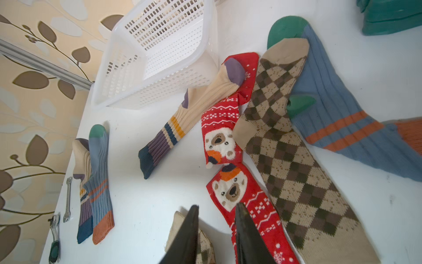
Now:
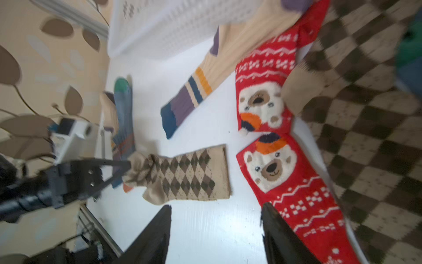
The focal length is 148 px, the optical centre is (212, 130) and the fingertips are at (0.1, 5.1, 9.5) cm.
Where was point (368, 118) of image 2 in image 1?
[280, 149]
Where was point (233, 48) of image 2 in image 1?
[198, 104]
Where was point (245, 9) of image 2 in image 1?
[205, 79]
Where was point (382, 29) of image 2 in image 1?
[279, 98]
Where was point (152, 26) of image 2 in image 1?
[135, 89]
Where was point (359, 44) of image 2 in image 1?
[270, 105]
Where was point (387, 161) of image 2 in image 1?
[295, 175]
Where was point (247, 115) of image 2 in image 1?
[211, 152]
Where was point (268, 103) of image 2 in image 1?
[225, 142]
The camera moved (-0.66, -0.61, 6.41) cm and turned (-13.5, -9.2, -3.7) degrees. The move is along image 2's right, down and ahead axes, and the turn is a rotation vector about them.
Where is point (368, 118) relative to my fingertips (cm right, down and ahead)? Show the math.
Match in image 1: (280, 149)
Lens distortion: small
With the camera's turn undone = (280, 149) rotated by (13.5, 9.2, 3.7) degrees = (310, 120)
Disparity in x = 310 - 368 = -58 px
Pixels from centre = 310 - 212 = 98 px
Depth = (focal length * move right - pixels from centre * move ahead) / disparity = (148 * (-0.66) - 98 * 6.41) / (-58) = (-97.68 - 628.18) / (-58) = -725.86 / (-58) = 12.5 cm
Right of the camera = (x - centre x) * depth / focal length = (368 - 212) * 12.5 / 148 = 13.2 cm
Down from the camera = (y - centre y) * depth / focal length = (118 - 130) * 12.5 / 148 = -1.0 cm
From the fingertips = (right, down, depth) - fingertips = (13.2, -1.0, 12.5) - (0.1, 5.1, 9.5) = (13.1, -6.1, 3.0) cm
Between the fingers? no
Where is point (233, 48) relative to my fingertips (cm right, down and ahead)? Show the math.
Match in image 1: (198, 104)
Lens distortion: small, but non-square pixels can throw off triangulation
Depth by eye ~ 22.8 cm
Right of the camera ~ 3.2 cm
Down from the camera ~ -11.7 cm
From the fingertips = (right, down, depth) - fingertips = (3.2, -11.7, 22.8) - (0.1, 5.1, 9.5) = (3.1, -16.8, 13.3) cm
Between the fingers? no
